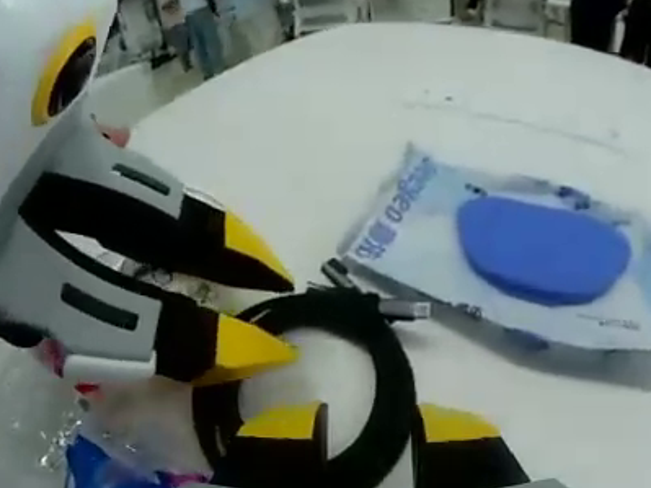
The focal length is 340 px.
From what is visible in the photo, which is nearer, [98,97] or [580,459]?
[580,459]

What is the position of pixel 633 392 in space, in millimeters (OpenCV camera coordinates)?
(145, 71, 104)

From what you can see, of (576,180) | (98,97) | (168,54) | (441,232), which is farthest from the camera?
(168,54)

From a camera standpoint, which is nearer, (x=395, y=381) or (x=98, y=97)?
(x=395, y=381)

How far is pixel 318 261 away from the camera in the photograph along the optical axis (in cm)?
20.9

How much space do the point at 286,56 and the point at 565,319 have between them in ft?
2.326

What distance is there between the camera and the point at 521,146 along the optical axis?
265mm

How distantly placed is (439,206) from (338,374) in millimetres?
122

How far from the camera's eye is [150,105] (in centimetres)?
170.2

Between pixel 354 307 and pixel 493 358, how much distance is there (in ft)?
0.234

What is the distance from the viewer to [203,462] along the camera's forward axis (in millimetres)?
130

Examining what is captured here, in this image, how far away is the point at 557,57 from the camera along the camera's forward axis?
0.487 m

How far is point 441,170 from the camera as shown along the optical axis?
0.738 feet

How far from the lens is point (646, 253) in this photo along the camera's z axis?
0.133 m

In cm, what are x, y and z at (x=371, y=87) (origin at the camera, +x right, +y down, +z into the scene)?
(5.5, -20.5, 41.7)

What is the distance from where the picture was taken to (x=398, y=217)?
0.678ft

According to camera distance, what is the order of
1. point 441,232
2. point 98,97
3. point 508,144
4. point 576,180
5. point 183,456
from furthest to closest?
point 98,97, point 508,144, point 576,180, point 441,232, point 183,456

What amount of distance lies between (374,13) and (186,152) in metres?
2.909

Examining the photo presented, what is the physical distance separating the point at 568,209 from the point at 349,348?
0.546 feet

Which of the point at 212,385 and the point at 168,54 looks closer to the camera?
the point at 212,385

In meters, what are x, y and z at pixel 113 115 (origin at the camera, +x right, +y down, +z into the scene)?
(-1.193, -0.712, 1.565)

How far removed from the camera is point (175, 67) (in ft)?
14.451

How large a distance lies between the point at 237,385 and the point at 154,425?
0.054 m
